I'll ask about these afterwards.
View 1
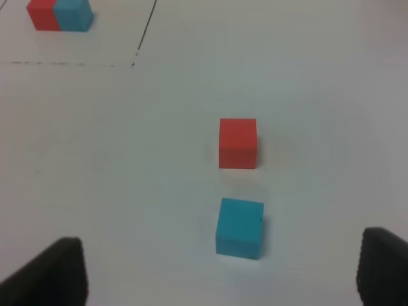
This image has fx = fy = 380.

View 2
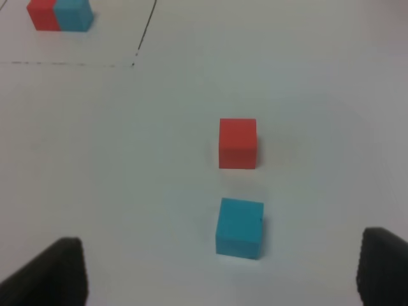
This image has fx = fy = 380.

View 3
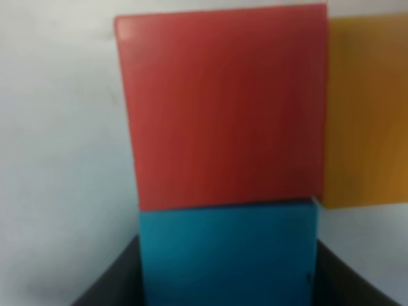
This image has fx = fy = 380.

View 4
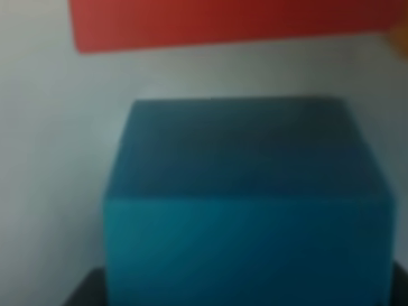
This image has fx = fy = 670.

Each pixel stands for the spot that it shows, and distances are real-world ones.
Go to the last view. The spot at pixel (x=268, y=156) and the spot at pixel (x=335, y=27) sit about 2 centimeters from each other.
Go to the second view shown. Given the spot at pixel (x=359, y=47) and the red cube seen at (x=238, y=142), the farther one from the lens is the spot at pixel (x=359, y=47).
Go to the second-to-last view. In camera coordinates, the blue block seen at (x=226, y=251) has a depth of 9 centimeters.
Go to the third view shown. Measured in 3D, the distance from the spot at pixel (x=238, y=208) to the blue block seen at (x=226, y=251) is 1 centimeter.
